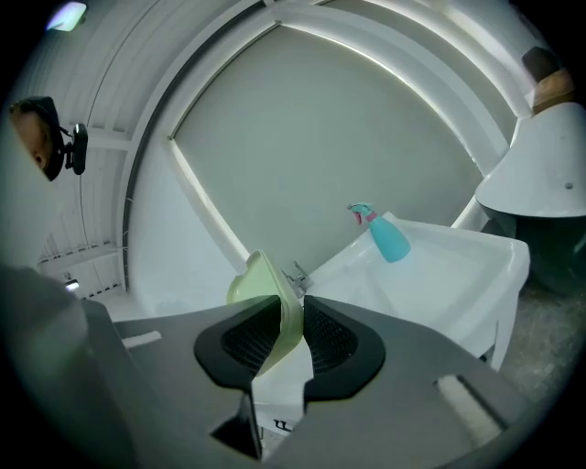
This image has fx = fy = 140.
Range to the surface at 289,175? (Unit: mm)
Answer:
Approximately 717 millimeters.
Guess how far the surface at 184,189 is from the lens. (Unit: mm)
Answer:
The depth is 793 millimeters.
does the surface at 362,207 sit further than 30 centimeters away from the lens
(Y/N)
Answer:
Y.
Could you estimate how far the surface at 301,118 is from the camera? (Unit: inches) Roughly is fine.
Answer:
The surface at 301,118 sits about 26 inches away.
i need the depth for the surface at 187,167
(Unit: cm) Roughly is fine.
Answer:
Looks like 91 centimeters.
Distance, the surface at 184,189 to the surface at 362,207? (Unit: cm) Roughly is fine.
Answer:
~107 centimeters
